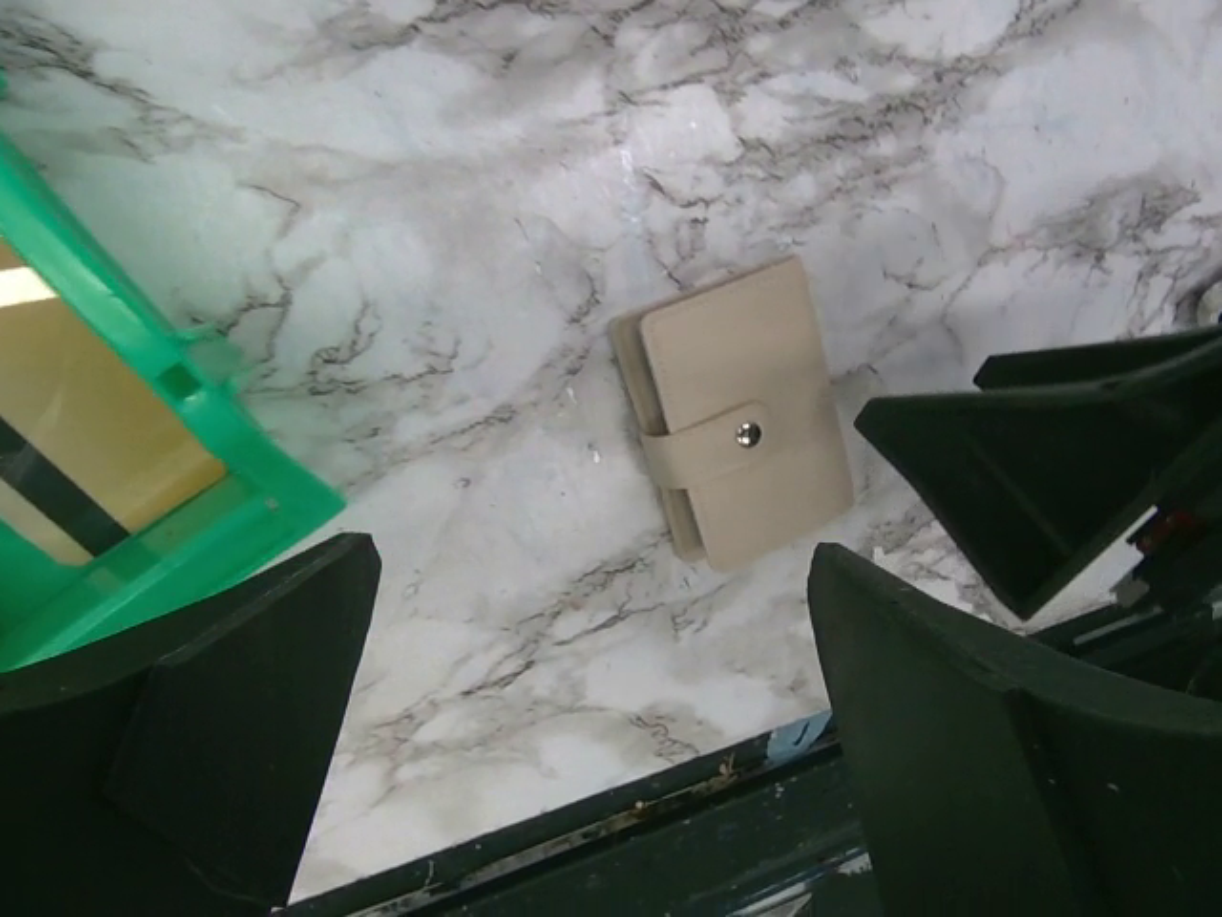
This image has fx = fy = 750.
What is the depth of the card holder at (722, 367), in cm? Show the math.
True size ~ 10.7 cm
Opposite edges: (702, 289), (777, 548)
Size in the image = sqrt((777 - 702)**2 + (548 - 289)**2) = 270 px
Distance = focal length * true size / size in the image = 750 * 10.7 / 270 = 29.7 cm
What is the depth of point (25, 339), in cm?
20.2
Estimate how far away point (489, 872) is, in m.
0.320
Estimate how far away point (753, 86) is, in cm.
27.3
